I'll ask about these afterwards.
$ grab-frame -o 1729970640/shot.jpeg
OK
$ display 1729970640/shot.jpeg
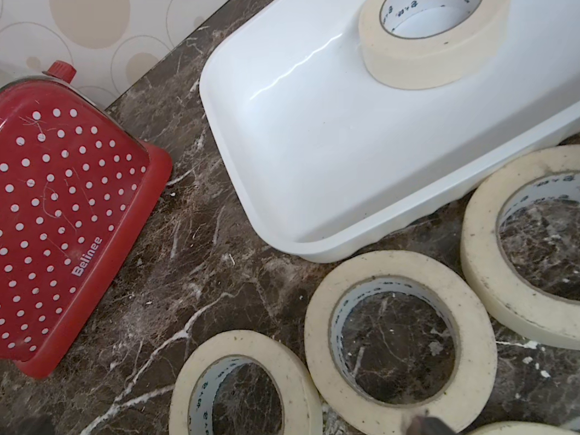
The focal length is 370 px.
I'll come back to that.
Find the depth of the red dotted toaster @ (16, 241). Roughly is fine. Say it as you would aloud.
two hundred eighty-nine millimetres
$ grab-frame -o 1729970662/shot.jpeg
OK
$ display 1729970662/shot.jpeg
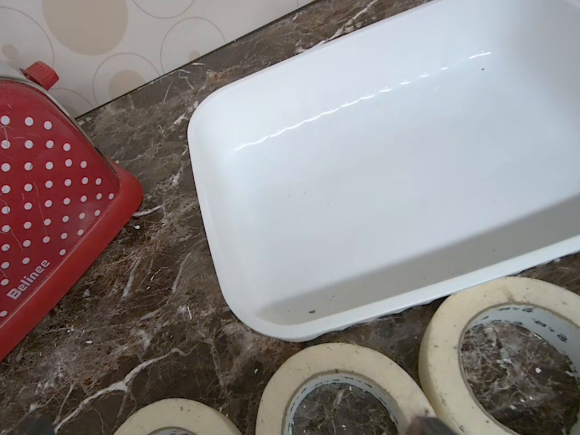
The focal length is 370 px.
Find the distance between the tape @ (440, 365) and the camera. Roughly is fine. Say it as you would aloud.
two hundred fifty-seven millimetres
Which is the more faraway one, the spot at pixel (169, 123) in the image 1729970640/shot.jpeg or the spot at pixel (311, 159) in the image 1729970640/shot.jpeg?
the spot at pixel (169, 123) in the image 1729970640/shot.jpeg
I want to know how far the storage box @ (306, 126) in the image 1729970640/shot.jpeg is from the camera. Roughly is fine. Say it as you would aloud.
three hundred eighty-eight millimetres
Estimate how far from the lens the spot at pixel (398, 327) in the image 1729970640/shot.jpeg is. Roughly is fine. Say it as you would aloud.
two hundred ninety-one millimetres
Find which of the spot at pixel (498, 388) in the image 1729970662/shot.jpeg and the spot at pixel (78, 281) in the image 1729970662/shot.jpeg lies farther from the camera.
the spot at pixel (78, 281) in the image 1729970662/shot.jpeg
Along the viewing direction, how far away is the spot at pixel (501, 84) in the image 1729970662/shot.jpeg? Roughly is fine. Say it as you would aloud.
four hundred sixteen millimetres
